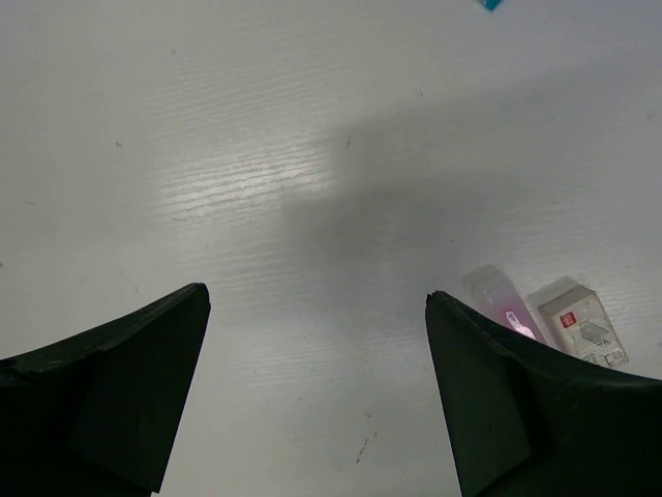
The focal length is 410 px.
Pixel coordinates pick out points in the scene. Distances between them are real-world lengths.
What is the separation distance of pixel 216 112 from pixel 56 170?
0.109 m

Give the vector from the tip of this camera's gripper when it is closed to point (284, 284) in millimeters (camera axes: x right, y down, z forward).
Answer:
(-24, 4, 112)

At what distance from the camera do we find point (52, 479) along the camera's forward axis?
73 mm

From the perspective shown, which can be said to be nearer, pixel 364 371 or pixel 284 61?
pixel 284 61

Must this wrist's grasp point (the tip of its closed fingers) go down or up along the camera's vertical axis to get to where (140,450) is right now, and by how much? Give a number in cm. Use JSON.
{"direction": "down", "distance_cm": 3.3}

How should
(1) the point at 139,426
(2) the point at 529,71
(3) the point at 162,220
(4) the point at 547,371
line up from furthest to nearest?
(3) the point at 162,220 → (2) the point at 529,71 → (1) the point at 139,426 → (4) the point at 547,371

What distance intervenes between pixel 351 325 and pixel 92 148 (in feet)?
0.643

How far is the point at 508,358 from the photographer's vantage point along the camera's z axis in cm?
8.3

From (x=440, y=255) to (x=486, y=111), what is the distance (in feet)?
0.292

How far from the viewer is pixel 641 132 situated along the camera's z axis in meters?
0.235

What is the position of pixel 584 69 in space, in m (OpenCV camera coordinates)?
(0.145, -0.104, 0.229)

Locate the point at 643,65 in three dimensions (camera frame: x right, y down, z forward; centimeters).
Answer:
(17.7, -10.5, 22.8)

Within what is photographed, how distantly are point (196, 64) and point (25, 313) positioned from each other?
0.661ft

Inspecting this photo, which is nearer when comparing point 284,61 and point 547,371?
point 547,371

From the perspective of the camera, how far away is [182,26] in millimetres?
232

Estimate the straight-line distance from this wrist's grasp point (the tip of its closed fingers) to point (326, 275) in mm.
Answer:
110

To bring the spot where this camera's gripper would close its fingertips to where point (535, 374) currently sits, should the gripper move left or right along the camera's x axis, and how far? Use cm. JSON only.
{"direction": "right", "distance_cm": 4.2}

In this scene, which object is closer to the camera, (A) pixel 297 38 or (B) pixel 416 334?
(A) pixel 297 38

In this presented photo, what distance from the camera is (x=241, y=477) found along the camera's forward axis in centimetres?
29.4

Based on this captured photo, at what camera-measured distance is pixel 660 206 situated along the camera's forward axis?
24.3 centimetres

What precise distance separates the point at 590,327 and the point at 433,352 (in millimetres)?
163

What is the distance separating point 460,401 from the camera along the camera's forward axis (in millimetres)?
109

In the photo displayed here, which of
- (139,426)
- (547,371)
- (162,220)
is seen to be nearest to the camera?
(547,371)

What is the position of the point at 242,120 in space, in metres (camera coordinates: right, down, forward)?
(-0.053, -0.078, 0.241)

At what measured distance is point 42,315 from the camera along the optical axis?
0.272 m

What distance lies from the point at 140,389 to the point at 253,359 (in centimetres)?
17.8

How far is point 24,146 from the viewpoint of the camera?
249mm
